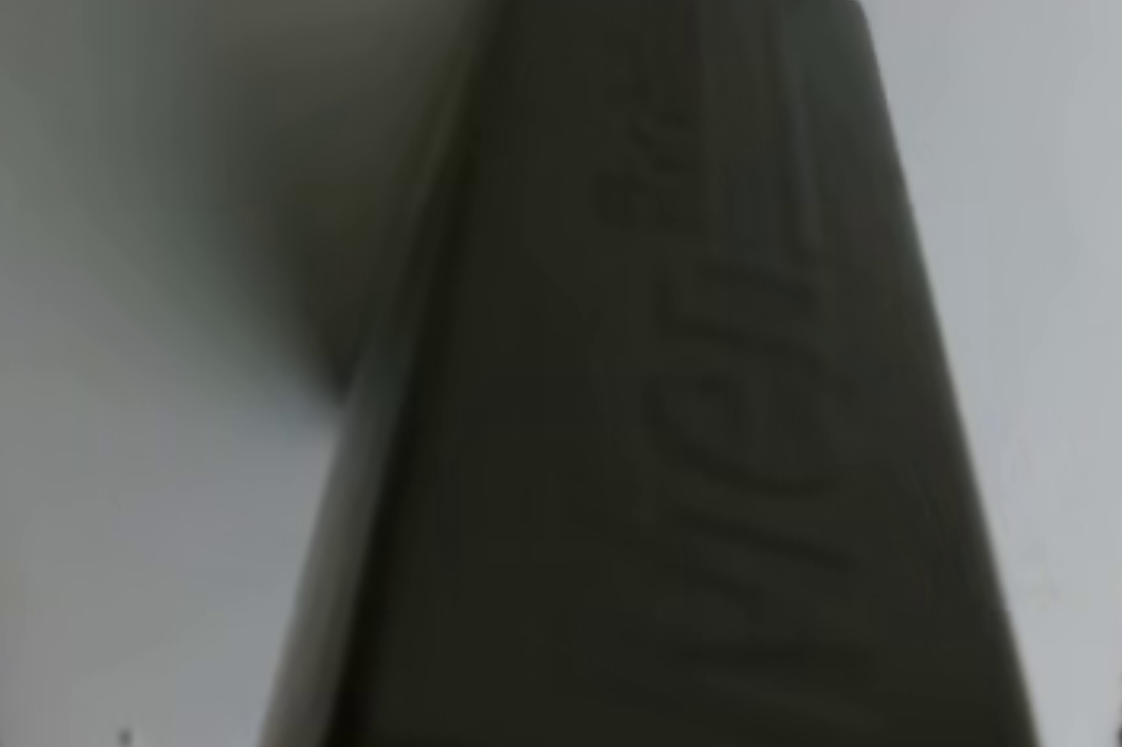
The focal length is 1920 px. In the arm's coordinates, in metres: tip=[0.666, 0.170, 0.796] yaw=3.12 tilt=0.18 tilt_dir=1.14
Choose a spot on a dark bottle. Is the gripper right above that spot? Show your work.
Dark bottle: pixel (672, 443)
Going straight down, the gripper lands at: (577, 142)
Offset right in the picture ≈ 0.007 m
Offset up in the picture ≈ 0.023 m, ignoring height (the point only appears below the landing spot because of the viewpoint)
Picture right, in the arm's axes = (cos(yaw), sin(yaw)) = (cos(3.12), sin(3.12)) = (-1.000, 0.022)
Picture up, in the arm's axes = (-sin(yaw), cos(yaw)) = (-0.022, -1.000)
Move = offset right × picture right + offset up × picture up = 0.007 × (-1.000, 0.022) + 0.023 × (-0.022, -1.000) = (-0.008, -0.023) m
Goal = tip + move = (0.666, 0.170) + (-0.008, -0.023) = (0.658, 0.147) m
Distance to move = √((-0.008)² + (-0.023)²) = 0.024 m
Lined up (within 0.02 m)? 0.024 ≥ 0.02, so no
